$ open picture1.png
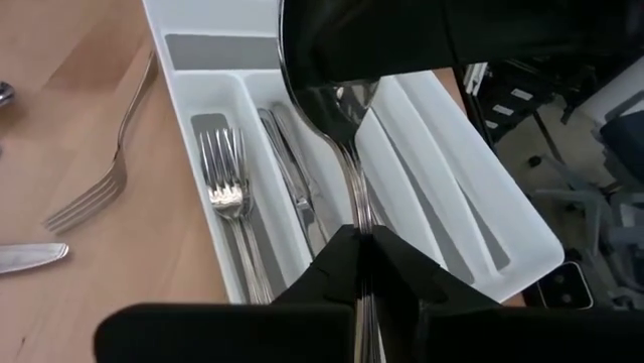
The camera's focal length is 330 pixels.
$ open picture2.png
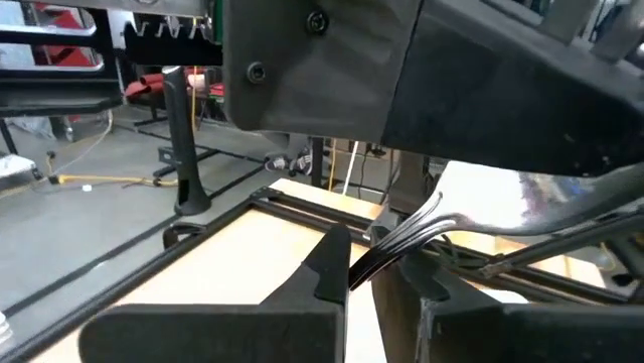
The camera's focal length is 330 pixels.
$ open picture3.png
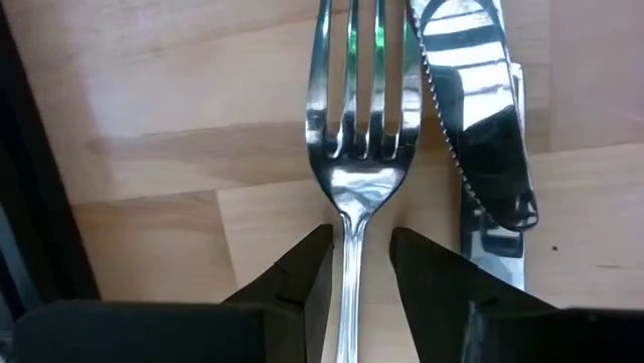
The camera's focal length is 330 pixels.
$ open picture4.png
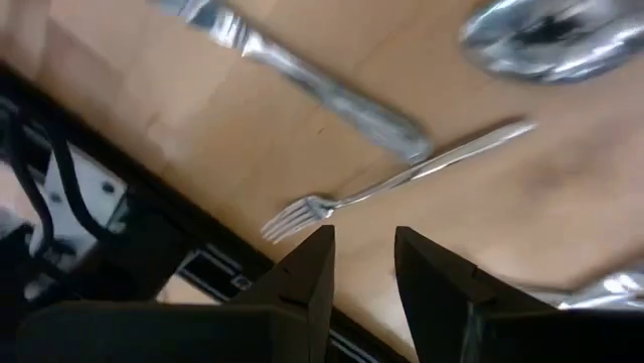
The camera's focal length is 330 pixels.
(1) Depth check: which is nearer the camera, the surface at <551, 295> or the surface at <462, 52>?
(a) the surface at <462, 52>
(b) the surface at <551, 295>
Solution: (a)
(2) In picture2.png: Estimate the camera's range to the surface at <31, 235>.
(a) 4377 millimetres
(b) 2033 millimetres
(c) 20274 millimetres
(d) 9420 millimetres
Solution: (b)
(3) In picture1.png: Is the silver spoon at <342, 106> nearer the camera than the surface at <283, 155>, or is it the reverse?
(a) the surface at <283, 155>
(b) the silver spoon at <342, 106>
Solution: (b)
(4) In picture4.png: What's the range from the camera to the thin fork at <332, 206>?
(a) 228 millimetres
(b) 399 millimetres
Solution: (a)
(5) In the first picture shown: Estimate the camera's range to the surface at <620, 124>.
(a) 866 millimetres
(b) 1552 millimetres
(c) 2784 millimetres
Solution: (b)
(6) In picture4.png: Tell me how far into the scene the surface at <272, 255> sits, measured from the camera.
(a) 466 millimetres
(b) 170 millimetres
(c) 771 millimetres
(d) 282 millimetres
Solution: (d)
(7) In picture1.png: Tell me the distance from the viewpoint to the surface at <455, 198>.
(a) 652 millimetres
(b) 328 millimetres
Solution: (b)
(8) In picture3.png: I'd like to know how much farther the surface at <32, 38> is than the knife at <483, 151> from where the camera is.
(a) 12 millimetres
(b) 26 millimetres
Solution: (b)
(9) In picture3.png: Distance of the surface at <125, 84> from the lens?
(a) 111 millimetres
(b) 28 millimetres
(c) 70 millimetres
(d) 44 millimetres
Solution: (a)
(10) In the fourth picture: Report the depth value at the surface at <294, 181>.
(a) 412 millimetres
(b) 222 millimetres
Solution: (b)
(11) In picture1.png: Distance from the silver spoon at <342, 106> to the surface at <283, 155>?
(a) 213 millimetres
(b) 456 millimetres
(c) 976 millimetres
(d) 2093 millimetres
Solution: (a)
